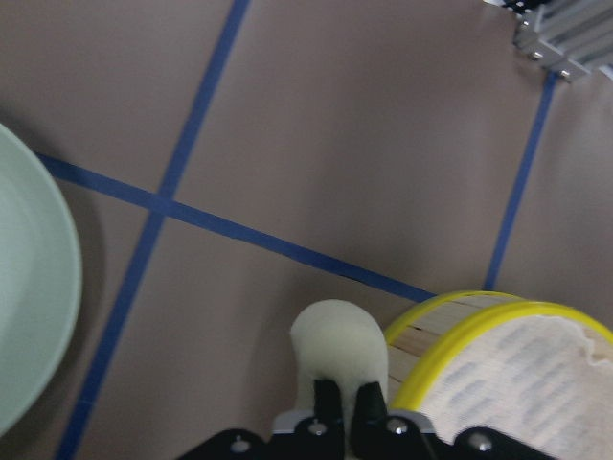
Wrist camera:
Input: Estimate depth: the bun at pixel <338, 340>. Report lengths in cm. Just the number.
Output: 16.3
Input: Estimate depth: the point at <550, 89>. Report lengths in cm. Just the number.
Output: 36.6
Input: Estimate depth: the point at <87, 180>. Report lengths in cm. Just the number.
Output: 25.0
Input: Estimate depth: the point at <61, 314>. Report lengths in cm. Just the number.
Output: 22.6
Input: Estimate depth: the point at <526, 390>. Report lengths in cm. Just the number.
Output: 30.8
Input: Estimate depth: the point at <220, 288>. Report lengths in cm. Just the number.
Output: 27.3
